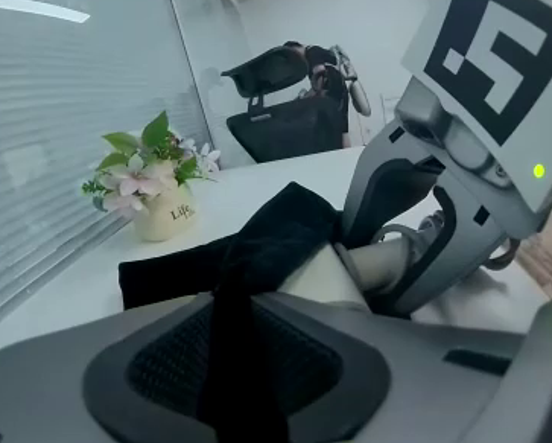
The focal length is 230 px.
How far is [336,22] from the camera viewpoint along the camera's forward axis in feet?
7.73

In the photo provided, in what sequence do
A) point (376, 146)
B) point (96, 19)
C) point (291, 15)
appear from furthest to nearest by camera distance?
point (291, 15) > point (96, 19) > point (376, 146)

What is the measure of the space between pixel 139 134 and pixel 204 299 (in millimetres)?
324

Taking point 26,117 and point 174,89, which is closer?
point 26,117

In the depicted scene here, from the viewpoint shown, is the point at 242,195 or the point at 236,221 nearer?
the point at 236,221

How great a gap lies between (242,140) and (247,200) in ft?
2.04

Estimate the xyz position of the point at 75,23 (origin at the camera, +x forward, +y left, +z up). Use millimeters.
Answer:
(273, 455, 456)

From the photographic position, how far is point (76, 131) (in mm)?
338

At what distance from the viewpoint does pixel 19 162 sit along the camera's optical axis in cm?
22.3

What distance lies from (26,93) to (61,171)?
0.17m

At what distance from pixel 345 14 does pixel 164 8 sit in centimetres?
283.8

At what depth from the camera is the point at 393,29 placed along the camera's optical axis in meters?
2.35

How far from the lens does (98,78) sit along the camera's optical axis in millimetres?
374

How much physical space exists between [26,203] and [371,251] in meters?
0.49

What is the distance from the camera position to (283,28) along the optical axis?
2.43 metres

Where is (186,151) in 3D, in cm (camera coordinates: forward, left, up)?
(37.1, 15.8, 12.3)

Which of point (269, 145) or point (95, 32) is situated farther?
point (269, 145)

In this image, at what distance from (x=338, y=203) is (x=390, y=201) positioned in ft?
0.67

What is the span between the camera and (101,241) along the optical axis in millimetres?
390

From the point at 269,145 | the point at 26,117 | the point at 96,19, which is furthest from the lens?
the point at 269,145

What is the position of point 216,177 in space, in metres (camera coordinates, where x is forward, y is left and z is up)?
(0.681, 0.182, 0.135)

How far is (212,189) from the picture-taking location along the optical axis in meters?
0.58

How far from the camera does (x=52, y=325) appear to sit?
7.60 inches
